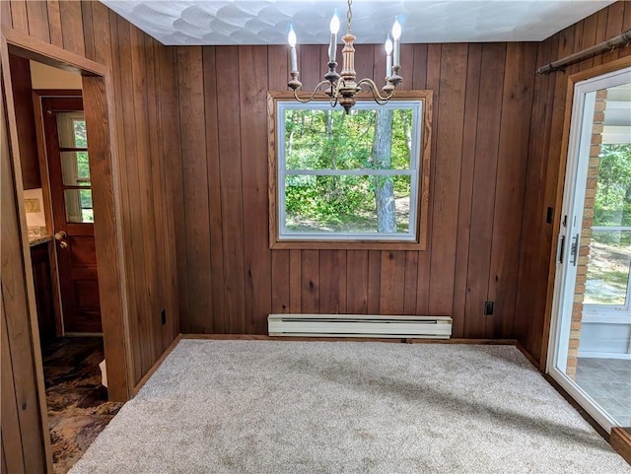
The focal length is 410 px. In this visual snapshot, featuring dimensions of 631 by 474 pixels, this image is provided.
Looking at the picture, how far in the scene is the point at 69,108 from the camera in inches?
137

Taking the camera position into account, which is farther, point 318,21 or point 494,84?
point 494,84

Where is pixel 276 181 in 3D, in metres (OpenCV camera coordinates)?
(-0.33, -0.47, 3.48)

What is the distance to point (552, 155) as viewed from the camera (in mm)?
2992

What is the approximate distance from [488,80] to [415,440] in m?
2.75

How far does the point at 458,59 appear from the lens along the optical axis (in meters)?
3.27

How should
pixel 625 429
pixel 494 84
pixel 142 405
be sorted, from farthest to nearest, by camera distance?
pixel 494 84 > pixel 142 405 > pixel 625 429

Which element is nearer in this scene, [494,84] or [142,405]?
[142,405]

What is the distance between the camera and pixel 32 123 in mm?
3475

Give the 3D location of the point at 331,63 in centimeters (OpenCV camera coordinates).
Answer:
(6, -64, 149)

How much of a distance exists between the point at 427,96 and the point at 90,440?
335cm

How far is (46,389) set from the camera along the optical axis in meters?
2.88

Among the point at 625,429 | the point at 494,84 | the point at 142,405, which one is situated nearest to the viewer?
the point at 625,429

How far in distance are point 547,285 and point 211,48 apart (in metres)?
3.24

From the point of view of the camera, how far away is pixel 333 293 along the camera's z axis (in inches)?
144

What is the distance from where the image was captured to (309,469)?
211 centimetres

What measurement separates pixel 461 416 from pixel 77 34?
10.3 ft

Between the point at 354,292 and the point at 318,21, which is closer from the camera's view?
the point at 318,21

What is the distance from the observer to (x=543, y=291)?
124 inches

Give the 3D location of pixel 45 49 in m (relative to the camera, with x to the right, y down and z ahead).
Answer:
(-1.27, -0.88, 1.92)

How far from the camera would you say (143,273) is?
2949 millimetres

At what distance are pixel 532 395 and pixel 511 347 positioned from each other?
0.80 meters

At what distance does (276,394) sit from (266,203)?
1.56 metres
